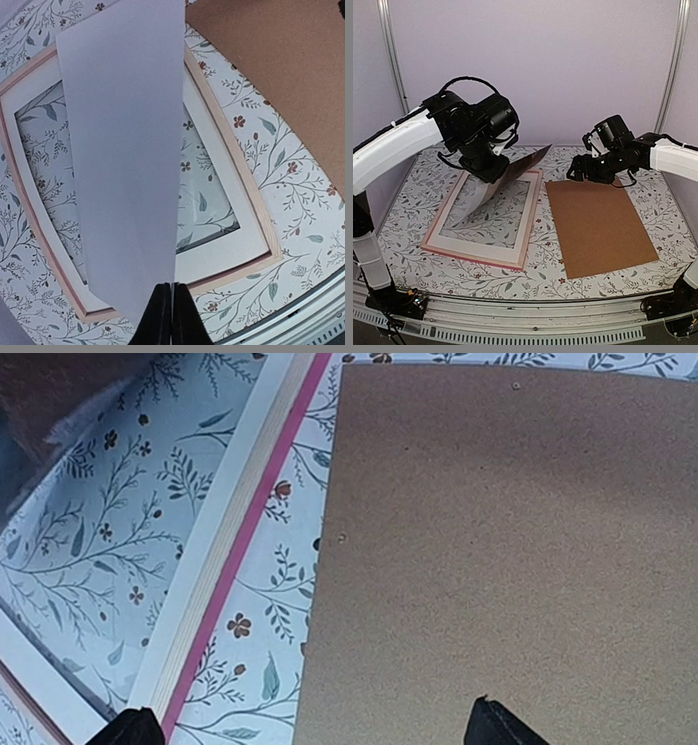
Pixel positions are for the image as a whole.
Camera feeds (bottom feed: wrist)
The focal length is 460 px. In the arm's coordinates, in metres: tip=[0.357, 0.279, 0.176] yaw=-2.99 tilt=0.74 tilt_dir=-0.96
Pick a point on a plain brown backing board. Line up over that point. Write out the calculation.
Plain brown backing board: pixel (532, 556)
Where the gripper would land: (421, 648)
Offset right in the picture ≈ 0.065 m
Offset up in the picture ≈ 0.047 m
Picture right, in the arm's axes = (cos(yaw), sin(yaw)) = (cos(-2.99), sin(-2.99)) = (-0.989, -0.151)
Picture up, in the arm's axes = (-sin(yaw), cos(yaw)) = (0.151, -0.989)
Move = offset right × picture right + offset up × picture up = 0.065 × (-0.989, -0.151) + 0.047 × (0.151, -0.989) = (-0.057, -0.056) m
Goal = tip + move = (0.357, 0.279) + (-0.057, -0.056) = (0.300, 0.223) m
Distance to move = √((-0.057)² + (-0.056)²) = 0.080 m
Lined up to begin with (within 0.02 m)? 0.080 ≥ 0.02, so no
